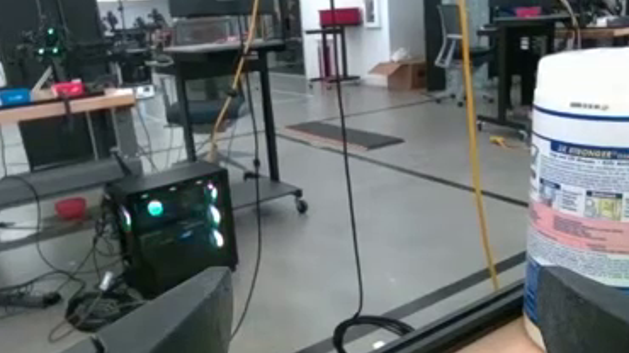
Input: left or right for the white tub seen at (619, 192)
Output: right
Input: Advance the TCP 40 centimeters along its approach direction: would it remain short of the white tub seen at (619, 192)?
Output: no
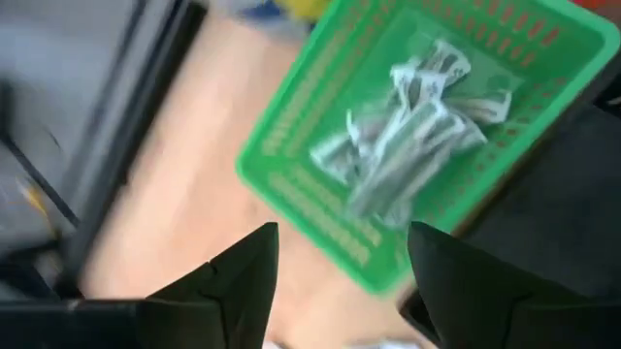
Input: left or right for the green bin seen at (290, 184)
Output: left
Input: Advance the TCP 23 centimeters along its approach direction: would it remain short of the green bin seen at (290, 184)?
Output: no
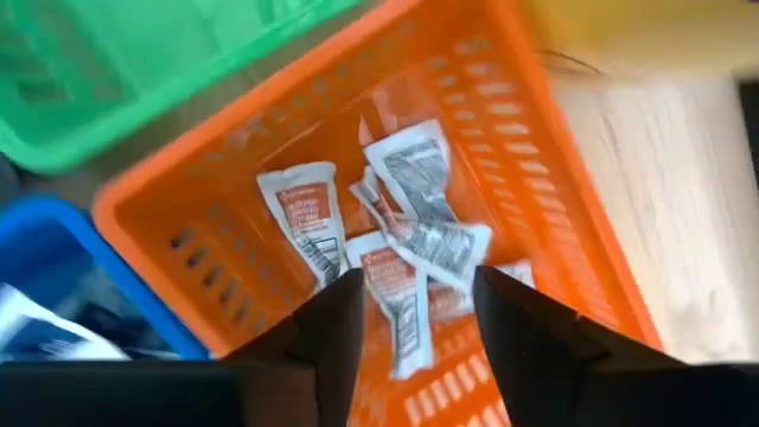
Input: left or right for the orange bin seen at (557, 178)
Output: right
